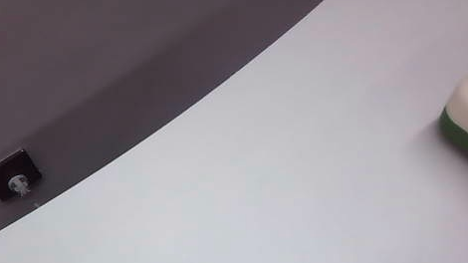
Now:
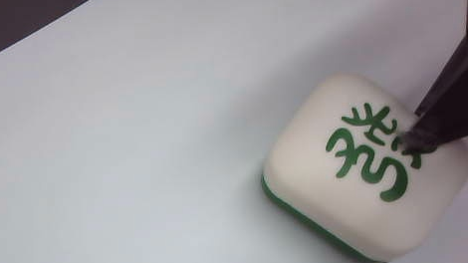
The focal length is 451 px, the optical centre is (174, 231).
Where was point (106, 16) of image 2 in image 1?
[163, 148]
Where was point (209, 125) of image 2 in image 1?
[263, 239]
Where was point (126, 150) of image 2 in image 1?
out of view
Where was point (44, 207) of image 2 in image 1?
out of view
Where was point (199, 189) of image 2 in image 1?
out of view
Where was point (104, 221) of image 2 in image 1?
out of view
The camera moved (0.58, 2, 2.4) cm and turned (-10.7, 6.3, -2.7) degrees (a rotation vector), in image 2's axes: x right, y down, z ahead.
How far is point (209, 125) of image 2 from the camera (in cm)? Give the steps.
Same point in image 1: (263, 239)
Lens distortion: small
Without the rotation = (263, 239) rotated by (10.7, -6.3, 2.7) degrees = (215, 158)
Shift in y = 158 - 125 = 33 px
Pixels from centre = 158 - 231 = -73 px
Depth = (focal length · move down - pixels from centre · move ahead) / shift = (451 · 2 - (-73) · 2.4) / 33 = (902 - (-175.2)) / 33 = 1077.2 / 33 = 32.6 cm
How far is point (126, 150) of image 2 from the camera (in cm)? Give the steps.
Same point in image 1: out of view, so can't triangulate
Depth by eye ≈ 32.4 cm
